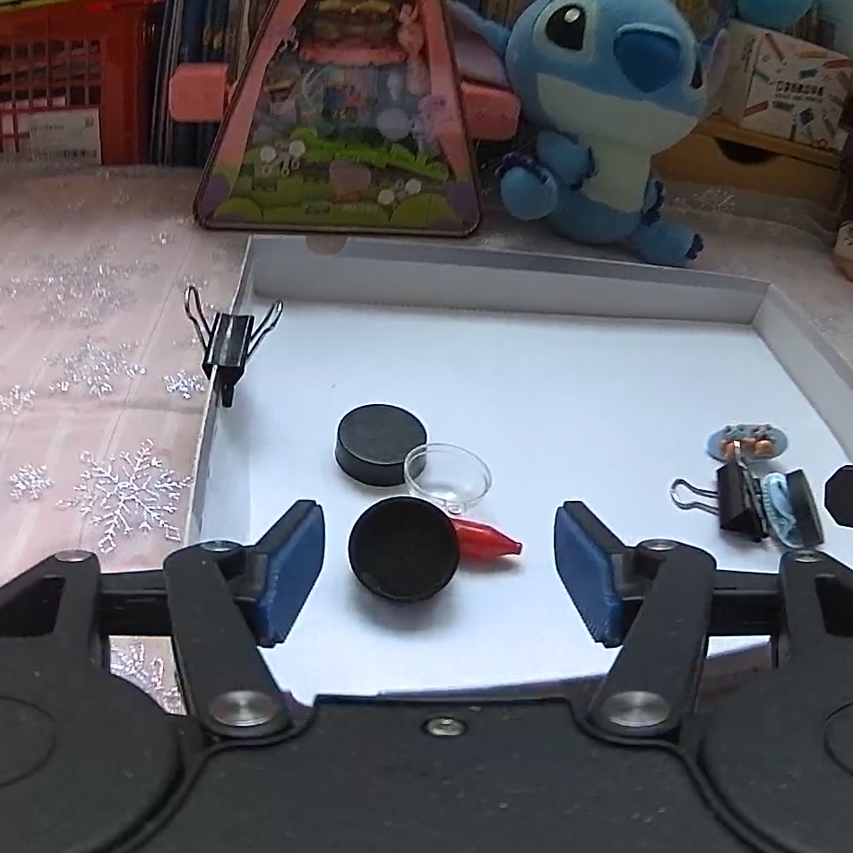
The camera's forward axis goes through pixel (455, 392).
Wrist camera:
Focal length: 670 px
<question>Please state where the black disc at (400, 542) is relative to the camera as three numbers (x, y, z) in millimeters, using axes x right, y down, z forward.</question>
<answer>(-13, 56, 195)</answer>
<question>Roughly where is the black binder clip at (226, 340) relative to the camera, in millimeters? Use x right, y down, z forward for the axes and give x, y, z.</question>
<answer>(-80, -5, 237)</answer>
